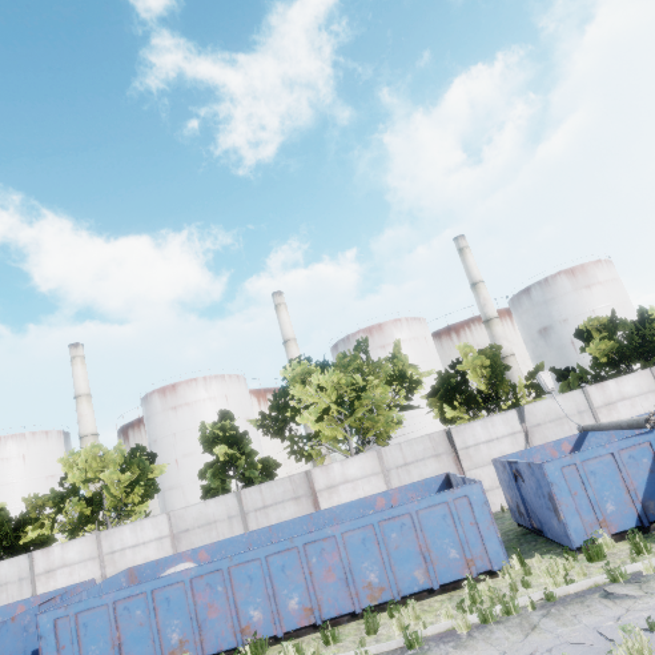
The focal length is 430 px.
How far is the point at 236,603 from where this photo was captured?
10310 millimetres

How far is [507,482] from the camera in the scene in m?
13.5

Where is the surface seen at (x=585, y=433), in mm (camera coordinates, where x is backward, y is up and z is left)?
(-14519, -3820, -9143)

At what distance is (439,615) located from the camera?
8.95m

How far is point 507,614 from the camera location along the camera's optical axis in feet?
26.2

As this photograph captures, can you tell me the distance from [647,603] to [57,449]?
208 ft

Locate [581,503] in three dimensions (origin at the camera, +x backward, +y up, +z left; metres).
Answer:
(-10.14, -4.45, -6.34)

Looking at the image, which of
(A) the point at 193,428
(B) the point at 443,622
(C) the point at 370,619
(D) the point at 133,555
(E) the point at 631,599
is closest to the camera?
(E) the point at 631,599

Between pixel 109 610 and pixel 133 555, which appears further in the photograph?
pixel 133 555

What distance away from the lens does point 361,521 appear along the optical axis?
1054cm

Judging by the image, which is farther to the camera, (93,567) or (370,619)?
(93,567)

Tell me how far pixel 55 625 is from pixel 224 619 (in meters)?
4.27

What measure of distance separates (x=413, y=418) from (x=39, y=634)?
39800 mm

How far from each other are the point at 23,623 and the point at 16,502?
1890 inches

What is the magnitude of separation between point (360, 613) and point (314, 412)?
1193 cm

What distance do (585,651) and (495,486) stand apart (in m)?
11.1

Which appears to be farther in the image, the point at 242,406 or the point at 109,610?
the point at 242,406

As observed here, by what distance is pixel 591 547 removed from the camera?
30.5 ft

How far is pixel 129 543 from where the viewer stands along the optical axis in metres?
17.5

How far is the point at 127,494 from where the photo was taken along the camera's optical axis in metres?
19.9

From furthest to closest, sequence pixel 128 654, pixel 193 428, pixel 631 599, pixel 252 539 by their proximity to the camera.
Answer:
pixel 193 428
pixel 252 539
pixel 128 654
pixel 631 599

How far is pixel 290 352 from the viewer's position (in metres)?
51.7

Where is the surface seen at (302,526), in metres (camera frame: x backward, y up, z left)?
(-14.60, -7.05, 0.84)
